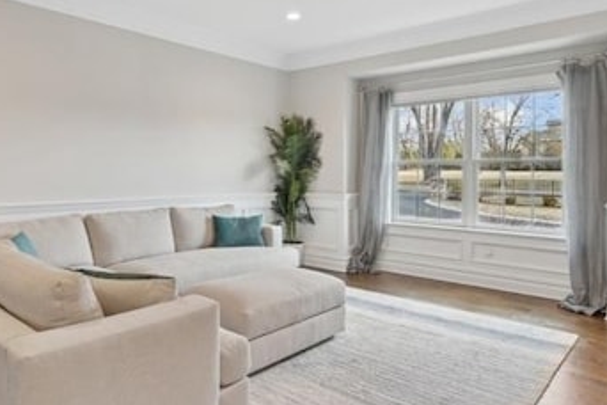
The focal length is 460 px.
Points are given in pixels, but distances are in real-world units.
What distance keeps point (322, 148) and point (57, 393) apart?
4778mm

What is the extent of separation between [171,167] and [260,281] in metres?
2.05

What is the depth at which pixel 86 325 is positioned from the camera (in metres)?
1.54

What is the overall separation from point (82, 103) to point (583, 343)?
4334 millimetres

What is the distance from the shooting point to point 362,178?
5.84 meters

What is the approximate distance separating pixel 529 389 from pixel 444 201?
2.99m

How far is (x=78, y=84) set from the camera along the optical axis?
3709 mm

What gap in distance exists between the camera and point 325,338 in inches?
130

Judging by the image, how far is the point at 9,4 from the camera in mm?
3181

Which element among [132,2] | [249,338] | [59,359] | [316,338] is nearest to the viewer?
[59,359]

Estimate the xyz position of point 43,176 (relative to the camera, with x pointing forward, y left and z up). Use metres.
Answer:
(3.51, 2.17, 0.22)

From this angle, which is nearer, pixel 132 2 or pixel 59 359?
pixel 59 359

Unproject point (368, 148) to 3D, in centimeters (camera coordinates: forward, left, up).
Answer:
(574, -74, 68)

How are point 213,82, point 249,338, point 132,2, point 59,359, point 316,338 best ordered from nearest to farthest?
point 59,359, point 249,338, point 316,338, point 132,2, point 213,82

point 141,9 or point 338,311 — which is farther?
point 141,9

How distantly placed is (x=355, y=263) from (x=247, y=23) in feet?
10.1

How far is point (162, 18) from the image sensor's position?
14.1 ft

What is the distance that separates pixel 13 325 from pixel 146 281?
0.51 m

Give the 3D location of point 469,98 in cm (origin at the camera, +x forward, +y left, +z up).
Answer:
(528, -175, 116)

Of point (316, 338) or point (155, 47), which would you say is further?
point (155, 47)

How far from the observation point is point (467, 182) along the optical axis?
17.9 ft

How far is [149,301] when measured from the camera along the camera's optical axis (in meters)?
1.79

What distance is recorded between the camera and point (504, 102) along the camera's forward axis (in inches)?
205
